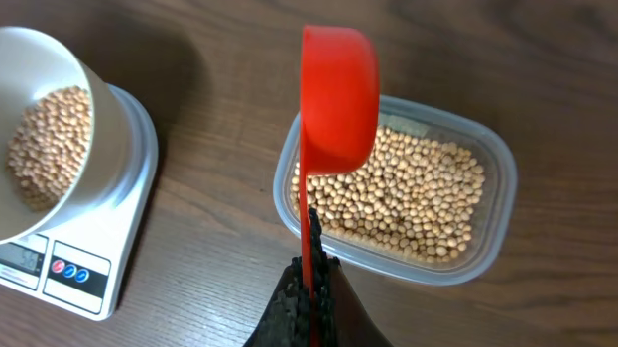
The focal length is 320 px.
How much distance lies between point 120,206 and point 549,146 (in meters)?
0.394

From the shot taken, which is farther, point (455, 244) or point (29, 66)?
point (29, 66)

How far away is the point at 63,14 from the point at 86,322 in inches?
13.51

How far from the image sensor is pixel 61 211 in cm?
22.8

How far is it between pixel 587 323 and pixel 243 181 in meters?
0.315

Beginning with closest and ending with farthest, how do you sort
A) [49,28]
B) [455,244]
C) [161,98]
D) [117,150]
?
1. [455,244]
2. [117,150]
3. [161,98]
4. [49,28]

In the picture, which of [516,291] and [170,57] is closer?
[516,291]

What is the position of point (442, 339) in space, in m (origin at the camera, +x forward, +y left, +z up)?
(0.273, -0.114, -0.141)

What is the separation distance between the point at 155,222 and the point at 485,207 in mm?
293

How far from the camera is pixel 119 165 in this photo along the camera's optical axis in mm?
272

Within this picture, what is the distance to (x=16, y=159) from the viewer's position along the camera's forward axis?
29.2cm

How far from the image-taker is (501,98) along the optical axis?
29.4 cm

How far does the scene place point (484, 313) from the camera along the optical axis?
27.2 cm

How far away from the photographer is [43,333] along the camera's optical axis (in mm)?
317

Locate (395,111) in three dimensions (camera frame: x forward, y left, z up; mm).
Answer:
(237, -63, 45)

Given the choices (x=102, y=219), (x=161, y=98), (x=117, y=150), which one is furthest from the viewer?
(x=161, y=98)

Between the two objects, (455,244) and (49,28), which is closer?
(455,244)

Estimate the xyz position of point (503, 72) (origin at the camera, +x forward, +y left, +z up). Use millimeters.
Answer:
(296, -178, 92)

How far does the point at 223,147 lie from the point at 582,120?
0.327 meters

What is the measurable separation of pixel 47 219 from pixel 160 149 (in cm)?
12.6

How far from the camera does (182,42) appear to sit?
1.117 feet

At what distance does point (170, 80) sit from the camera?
0.336m

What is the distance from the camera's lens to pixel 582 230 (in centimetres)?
27.2
